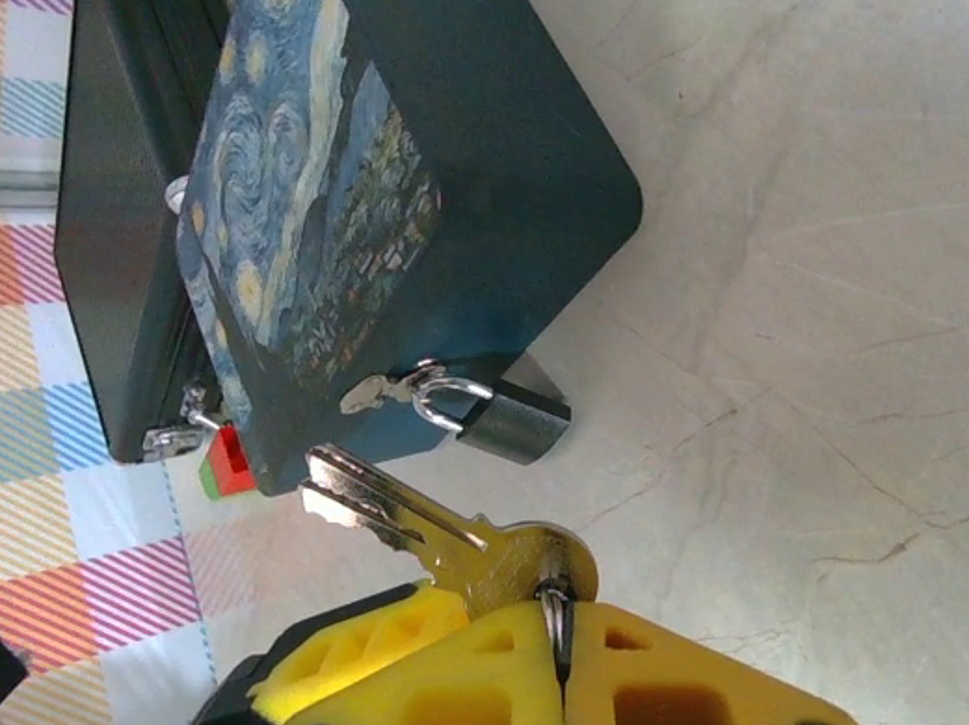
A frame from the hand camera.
Prompt: How long is the small grey padlock, as best you can tell? Measure in mm. A rough figure will do.
Response: 51 mm

Prompt: What's the range from the camera to the thin key at column 478, row 560? Measure in mm. A rough figure will do.
Response: 104 mm

Prompt: I'm wondering how far the small grey padlock at column 512, row 424 is from the thin key at column 478, row 560. Measure in mm. A rough figure will do.
Response: 140 mm

Prompt: What's the depth of the small grey padlock in this frame? Measure in mm. A rough figure will do.
Response: 243 mm

